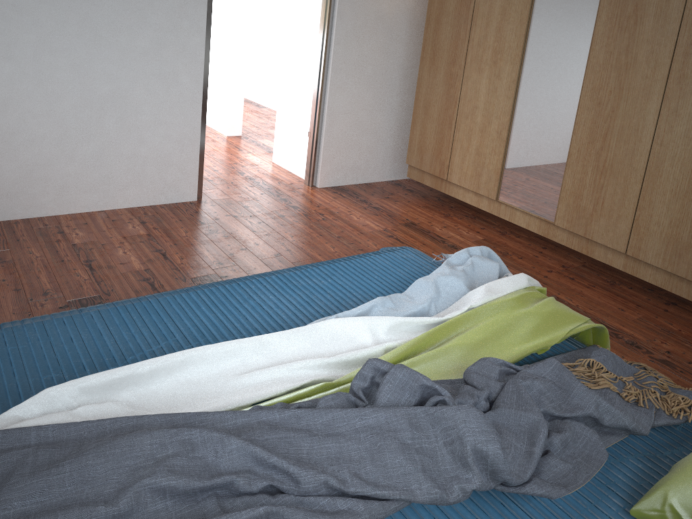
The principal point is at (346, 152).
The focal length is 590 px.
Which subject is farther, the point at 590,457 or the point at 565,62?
the point at 565,62

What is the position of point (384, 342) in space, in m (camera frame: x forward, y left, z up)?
(1.80, -0.12, -0.58)

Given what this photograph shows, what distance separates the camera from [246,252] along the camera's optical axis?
3133 millimetres

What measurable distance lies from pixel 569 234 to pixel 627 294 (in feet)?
1.44

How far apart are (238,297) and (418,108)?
2.57 meters

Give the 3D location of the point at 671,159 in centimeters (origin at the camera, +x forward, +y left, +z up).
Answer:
(288, -159, -3)

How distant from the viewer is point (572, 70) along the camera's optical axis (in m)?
3.30

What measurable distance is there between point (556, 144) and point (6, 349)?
2.86m

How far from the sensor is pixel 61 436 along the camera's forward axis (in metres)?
1.20

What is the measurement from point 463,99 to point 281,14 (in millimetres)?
3661

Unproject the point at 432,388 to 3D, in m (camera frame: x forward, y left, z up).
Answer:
(1.33, -0.20, -0.53)

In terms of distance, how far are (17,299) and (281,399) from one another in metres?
1.56

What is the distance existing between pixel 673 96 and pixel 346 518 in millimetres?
2573

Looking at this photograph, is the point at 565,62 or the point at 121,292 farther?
the point at 565,62

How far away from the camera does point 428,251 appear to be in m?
3.43

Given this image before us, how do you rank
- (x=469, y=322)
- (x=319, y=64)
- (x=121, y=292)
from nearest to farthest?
(x=469, y=322), (x=121, y=292), (x=319, y=64)

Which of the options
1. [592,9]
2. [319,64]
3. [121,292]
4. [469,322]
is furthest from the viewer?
[319,64]

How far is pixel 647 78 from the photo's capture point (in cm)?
295

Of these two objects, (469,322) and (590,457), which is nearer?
(590,457)

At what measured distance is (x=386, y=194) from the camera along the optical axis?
4409mm

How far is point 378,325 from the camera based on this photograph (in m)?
1.81

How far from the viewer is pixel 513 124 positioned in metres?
3.65

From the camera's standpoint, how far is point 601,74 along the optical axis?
3147mm
